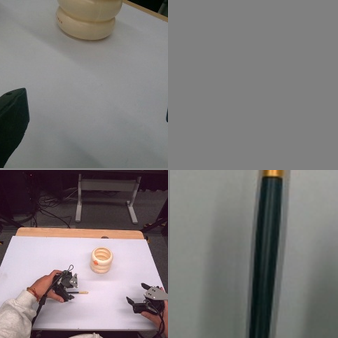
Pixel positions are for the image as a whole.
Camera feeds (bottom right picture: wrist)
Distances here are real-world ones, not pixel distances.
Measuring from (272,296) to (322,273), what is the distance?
0.020 m

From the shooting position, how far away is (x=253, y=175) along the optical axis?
0.130 m

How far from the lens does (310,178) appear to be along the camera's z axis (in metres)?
0.128

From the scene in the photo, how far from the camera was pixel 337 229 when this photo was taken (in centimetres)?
12.7

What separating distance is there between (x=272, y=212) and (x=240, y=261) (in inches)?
0.85

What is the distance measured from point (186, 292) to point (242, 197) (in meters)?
0.041

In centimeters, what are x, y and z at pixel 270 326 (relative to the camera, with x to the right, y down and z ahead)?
(0.6, 2.7, 12.6)

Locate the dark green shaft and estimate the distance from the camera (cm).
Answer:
(262, 313), 12.5 cm

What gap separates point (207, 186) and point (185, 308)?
0.154 feet

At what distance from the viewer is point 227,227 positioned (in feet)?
0.424

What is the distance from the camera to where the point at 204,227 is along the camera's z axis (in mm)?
130

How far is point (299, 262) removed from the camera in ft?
0.417

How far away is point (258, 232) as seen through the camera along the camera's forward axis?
0.126 metres

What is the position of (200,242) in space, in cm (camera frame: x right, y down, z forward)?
(-2.0, -0.4, 13.0)

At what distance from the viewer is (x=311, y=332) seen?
0.125 meters
